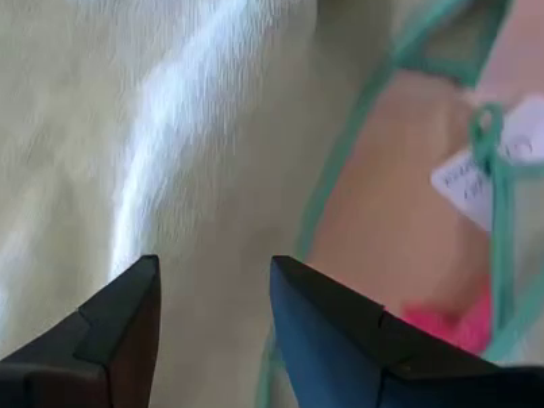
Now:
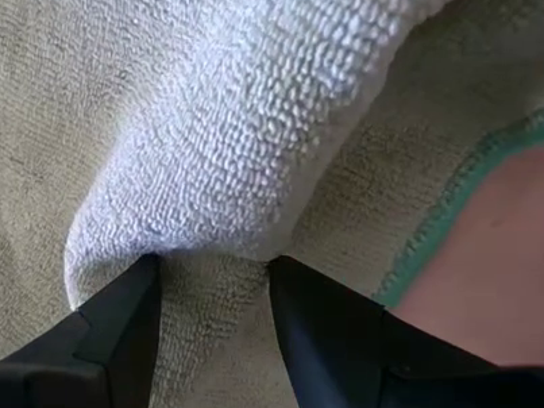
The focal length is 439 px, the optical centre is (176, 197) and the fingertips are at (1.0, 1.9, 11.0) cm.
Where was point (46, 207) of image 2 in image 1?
[100, 160]
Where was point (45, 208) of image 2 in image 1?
[98, 161]
